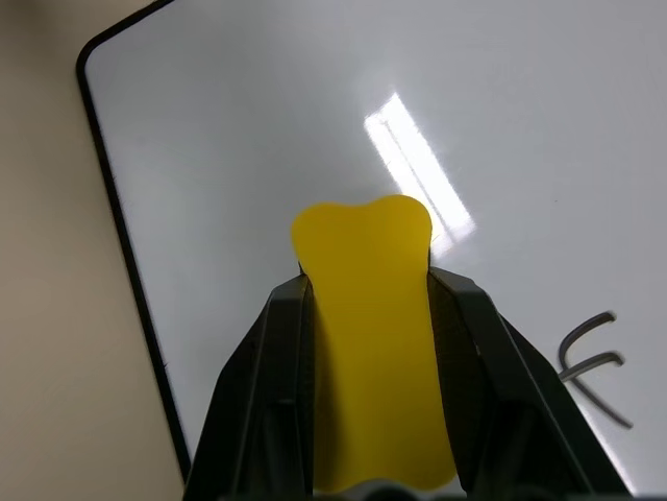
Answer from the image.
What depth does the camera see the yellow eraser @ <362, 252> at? About 9.5 cm from the camera.
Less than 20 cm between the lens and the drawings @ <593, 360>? yes
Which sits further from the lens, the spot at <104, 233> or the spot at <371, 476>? The spot at <104, 233> is the farther one.
